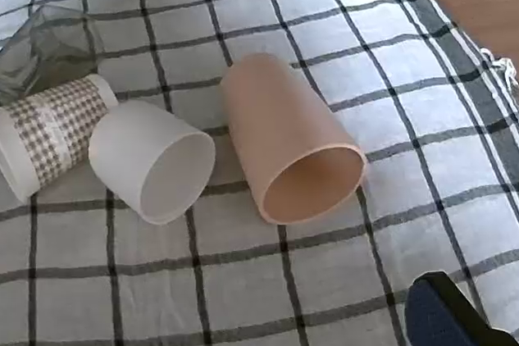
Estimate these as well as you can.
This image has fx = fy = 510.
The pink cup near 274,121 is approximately 2.6 inches in width.
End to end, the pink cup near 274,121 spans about 4.7 inches.
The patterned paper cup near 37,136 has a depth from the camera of 13.0 inches.
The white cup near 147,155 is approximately 3.4 inches in width.
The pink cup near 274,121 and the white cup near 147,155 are 3.2 inches apart.
